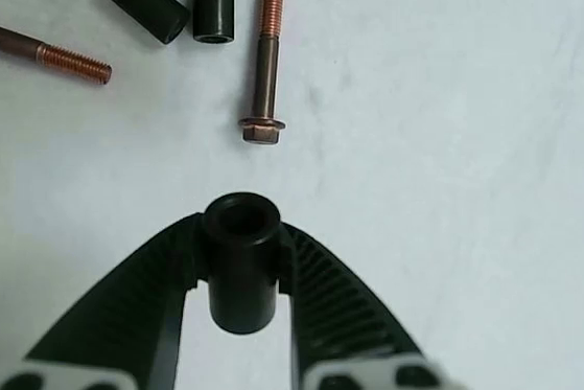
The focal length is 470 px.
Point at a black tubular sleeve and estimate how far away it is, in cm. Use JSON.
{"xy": [242, 267], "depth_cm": 11.6}
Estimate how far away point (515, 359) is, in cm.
22.2
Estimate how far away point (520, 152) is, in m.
0.220
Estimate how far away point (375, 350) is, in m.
0.085
